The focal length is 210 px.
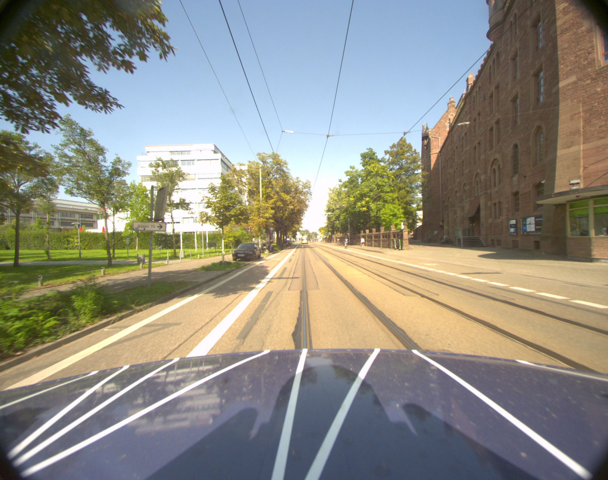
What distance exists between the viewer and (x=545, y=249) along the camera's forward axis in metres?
12.9

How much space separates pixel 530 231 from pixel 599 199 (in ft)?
23.2

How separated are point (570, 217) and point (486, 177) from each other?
50.3 ft

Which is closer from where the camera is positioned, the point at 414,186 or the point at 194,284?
the point at 194,284

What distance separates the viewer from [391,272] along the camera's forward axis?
10.1 m

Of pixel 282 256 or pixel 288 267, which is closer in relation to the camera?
pixel 288 267

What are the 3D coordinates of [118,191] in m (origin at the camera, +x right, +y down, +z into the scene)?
(-17.31, -4.70, 19.82)

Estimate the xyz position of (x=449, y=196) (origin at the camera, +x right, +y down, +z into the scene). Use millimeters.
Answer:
(27087, -8576, 40148)

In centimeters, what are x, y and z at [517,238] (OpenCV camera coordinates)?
(1678, -28, 1690)

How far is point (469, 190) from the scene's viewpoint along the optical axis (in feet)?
90.9

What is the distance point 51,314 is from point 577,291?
42.8 feet

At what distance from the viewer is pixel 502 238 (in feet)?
65.1

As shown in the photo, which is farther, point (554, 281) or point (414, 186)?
point (414, 186)

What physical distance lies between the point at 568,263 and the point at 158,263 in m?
24.7

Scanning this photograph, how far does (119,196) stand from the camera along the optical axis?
1966 cm

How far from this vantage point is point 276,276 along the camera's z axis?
10106 mm

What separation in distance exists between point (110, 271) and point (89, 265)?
7162 mm

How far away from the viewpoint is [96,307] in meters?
4.38

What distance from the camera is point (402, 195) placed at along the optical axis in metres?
39.6

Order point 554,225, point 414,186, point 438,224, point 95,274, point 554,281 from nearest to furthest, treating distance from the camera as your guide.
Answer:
point 554,281 → point 95,274 → point 554,225 → point 414,186 → point 438,224

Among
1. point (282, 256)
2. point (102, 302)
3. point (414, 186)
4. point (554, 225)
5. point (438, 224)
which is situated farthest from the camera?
point (438, 224)

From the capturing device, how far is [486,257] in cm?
1493

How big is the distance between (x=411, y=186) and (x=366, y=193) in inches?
530
